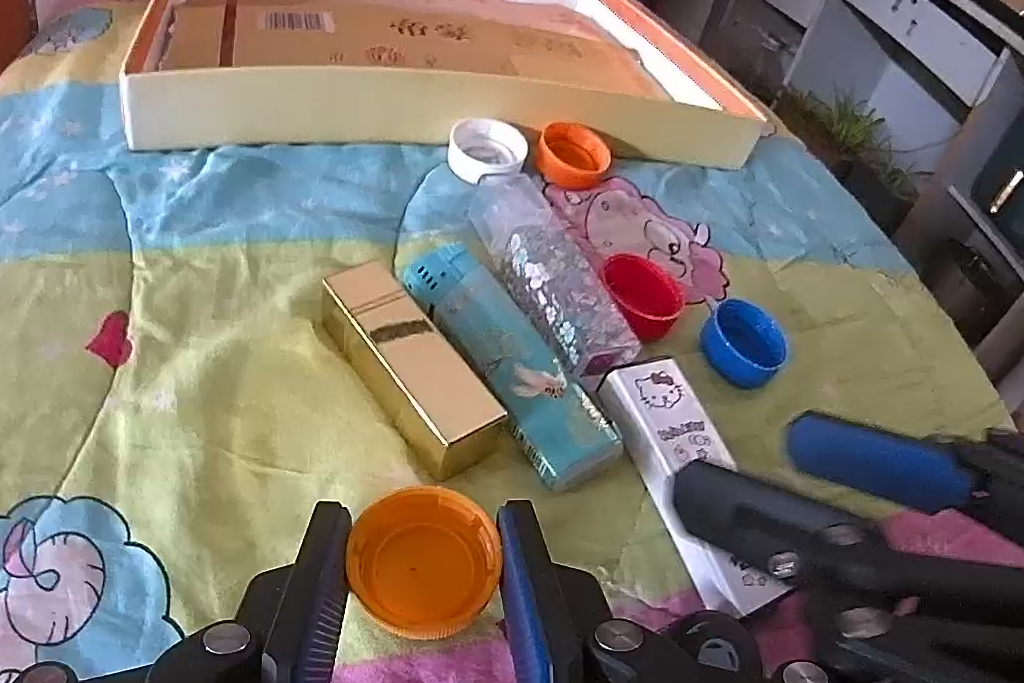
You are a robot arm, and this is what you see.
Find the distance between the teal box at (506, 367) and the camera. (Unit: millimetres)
I'd say 164 millimetres.
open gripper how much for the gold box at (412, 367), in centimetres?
Approximately 2.4 centimetres.
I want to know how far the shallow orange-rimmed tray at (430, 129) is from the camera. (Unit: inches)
9.4 inches or so.
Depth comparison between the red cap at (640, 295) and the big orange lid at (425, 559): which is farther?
I think the red cap.
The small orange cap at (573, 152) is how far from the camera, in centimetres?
25.3 centimetres or so.
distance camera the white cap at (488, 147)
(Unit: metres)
I'd estimate 0.243 metres.
